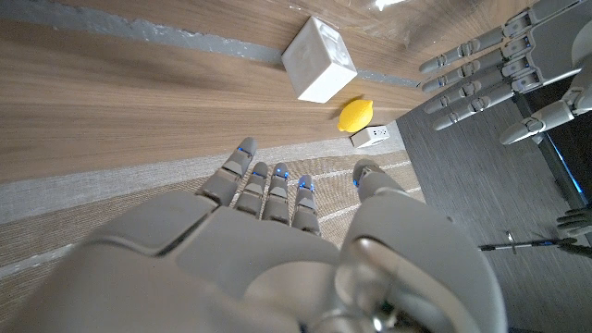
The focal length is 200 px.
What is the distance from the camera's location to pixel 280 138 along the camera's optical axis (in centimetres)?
48.9

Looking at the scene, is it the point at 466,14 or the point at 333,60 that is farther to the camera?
the point at 466,14

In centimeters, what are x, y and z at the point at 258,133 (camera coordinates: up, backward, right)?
(7.2, -41.8, -6.9)

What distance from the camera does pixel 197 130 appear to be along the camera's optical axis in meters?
0.316

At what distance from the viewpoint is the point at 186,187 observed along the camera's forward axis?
1.209 feet

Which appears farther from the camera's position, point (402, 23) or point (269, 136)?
point (269, 136)

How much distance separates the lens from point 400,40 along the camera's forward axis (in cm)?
30.7

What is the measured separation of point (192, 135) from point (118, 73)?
15.0 cm

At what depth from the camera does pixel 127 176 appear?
0.326 m

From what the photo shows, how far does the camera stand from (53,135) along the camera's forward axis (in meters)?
0.212

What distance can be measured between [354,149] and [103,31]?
67.6 centimetres

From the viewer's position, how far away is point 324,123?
0.519 meters

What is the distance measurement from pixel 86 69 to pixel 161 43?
6.1cm

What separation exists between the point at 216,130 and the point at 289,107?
0.131m

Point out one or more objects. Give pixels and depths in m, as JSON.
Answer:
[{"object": "lemon", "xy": [356, 115], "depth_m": 0.432}, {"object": "box", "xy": [318, 60], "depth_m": 0.206}]

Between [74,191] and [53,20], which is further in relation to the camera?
[74,191]

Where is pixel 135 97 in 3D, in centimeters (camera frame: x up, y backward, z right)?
(6.9, -20.8, -15.9)

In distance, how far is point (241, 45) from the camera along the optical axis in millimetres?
201
